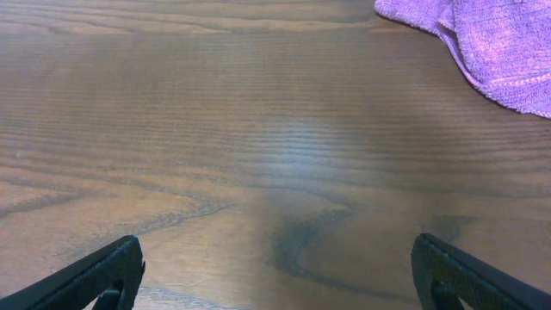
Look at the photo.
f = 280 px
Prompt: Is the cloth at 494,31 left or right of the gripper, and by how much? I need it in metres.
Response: Should be 0.161 m right.

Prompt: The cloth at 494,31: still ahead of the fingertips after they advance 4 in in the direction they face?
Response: yes

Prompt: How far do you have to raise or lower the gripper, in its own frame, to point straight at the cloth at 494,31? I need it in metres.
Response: Shift 0.069 m up.

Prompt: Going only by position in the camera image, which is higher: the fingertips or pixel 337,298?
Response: The fingertips are higher in the camera image.

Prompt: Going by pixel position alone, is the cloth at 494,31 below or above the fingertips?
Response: The cloth at 494,31 appears above the fingertips in the image.

